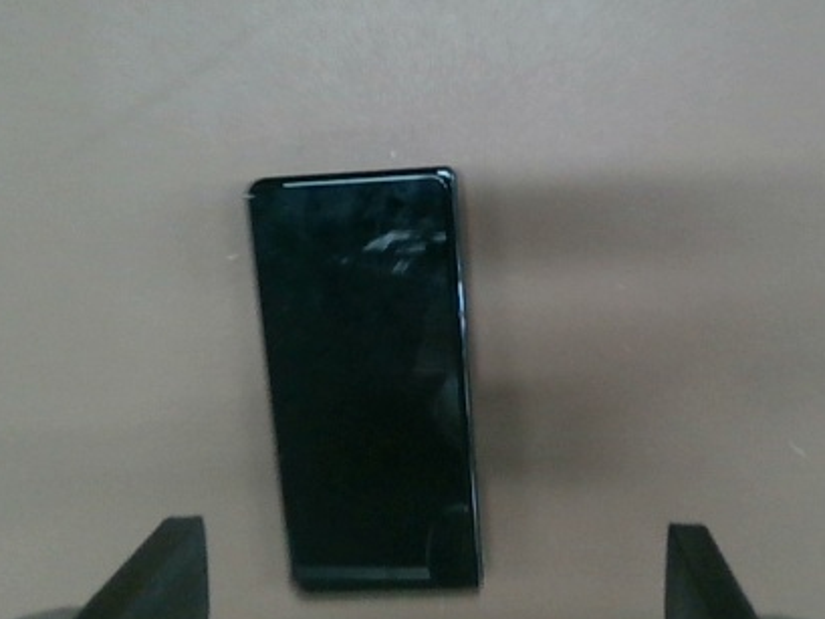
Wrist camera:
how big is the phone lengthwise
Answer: Somewhere around 151 millimeters.
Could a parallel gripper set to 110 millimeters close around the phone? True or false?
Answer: true
